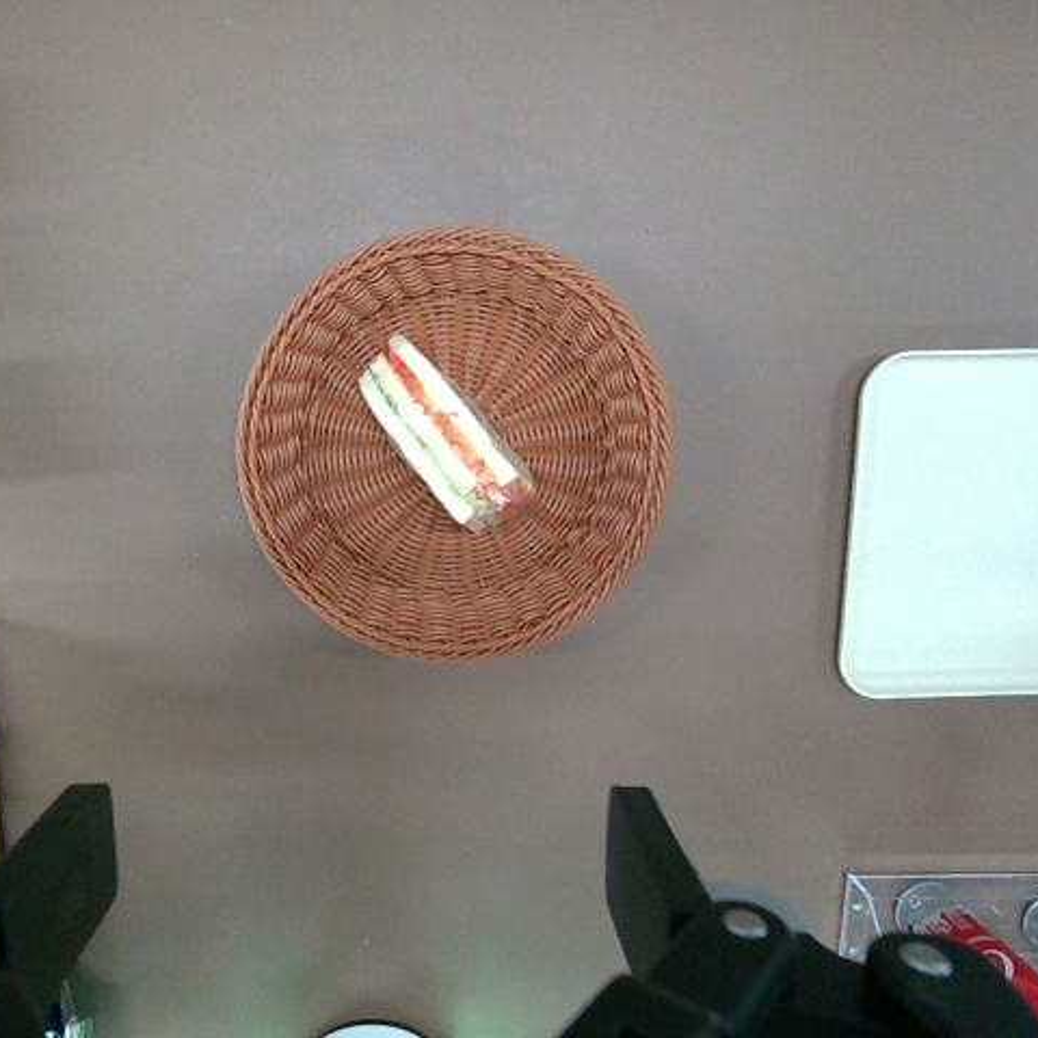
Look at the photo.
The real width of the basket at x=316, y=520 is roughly 294 millimeters.
